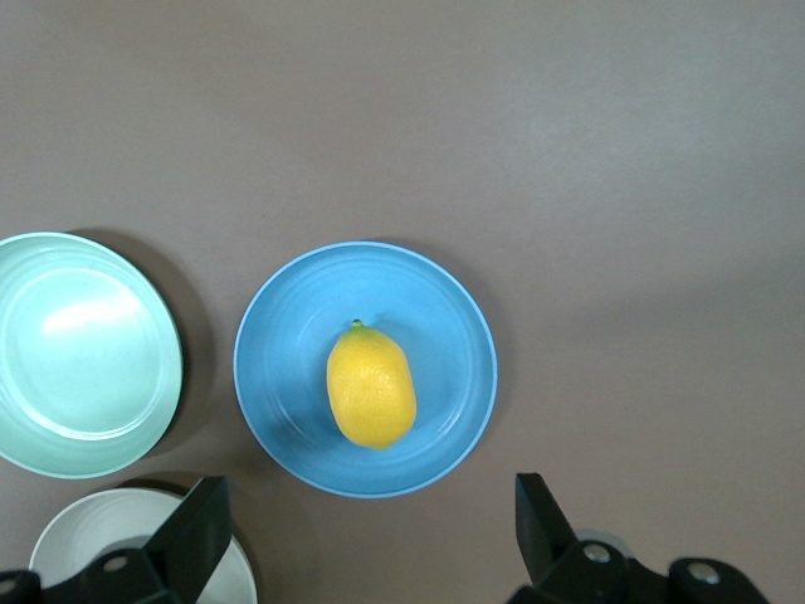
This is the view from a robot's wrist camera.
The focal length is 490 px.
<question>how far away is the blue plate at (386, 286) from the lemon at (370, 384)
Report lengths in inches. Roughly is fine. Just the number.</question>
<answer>3</answer>
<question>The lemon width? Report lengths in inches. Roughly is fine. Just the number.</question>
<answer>2</answer>
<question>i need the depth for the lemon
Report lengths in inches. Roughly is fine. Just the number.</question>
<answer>13</answer>
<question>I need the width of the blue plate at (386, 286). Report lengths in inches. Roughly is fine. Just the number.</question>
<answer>8</answer>
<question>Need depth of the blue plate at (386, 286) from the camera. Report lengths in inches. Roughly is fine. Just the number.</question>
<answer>14</answer>
